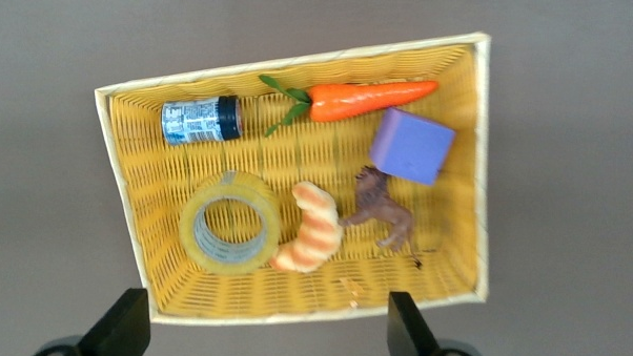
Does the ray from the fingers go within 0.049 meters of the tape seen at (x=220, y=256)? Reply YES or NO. NO.
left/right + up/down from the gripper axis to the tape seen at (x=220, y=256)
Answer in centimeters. Left by 7.7 centimeters; down by 9.4 centimeters.
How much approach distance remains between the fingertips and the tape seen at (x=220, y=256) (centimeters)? Approximately 29.4 centimeters.
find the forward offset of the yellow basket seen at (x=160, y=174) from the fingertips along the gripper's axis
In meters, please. Approximately 0.321 meters.
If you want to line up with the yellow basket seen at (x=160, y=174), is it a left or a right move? Left.
